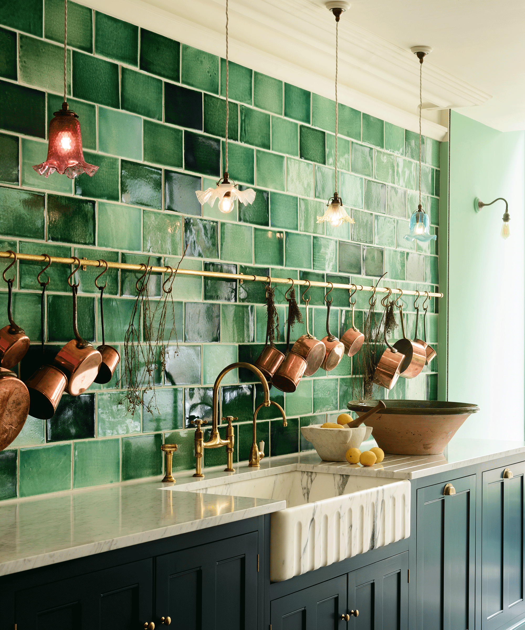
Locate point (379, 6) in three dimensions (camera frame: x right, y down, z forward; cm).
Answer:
(46, -121, 284)

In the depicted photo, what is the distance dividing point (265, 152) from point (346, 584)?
1.67 metres

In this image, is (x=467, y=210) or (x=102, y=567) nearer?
(x=102, y=567)

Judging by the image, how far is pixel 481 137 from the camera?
14.6ft

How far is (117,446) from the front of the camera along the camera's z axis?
232cm

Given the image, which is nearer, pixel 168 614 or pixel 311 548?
pixel 168 614

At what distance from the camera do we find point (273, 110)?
2984mm

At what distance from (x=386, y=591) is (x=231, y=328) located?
1.09 metres

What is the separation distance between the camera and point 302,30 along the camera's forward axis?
2.98 meters

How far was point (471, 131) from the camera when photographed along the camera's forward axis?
14.2ft

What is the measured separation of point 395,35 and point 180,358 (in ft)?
5.61

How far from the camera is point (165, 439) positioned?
97.9 inches

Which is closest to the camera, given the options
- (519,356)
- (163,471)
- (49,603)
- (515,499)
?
(49,603)

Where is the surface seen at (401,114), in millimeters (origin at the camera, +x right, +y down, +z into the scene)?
(723, -1043, 3752)

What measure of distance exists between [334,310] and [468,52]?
4.38 ft

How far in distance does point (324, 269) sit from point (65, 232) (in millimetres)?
1370

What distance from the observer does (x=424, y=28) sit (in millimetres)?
3037

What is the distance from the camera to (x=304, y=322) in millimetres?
3092

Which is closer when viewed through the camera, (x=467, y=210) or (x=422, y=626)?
(x=422, y=626)

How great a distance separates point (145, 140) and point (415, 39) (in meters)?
1.42

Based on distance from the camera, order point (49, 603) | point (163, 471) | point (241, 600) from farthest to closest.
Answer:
point (163, 471)
point (241, 600)
point (49, 603)

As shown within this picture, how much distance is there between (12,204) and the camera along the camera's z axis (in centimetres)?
206

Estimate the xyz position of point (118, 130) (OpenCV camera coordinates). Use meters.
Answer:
(-0.47, -0.61, 2.37)
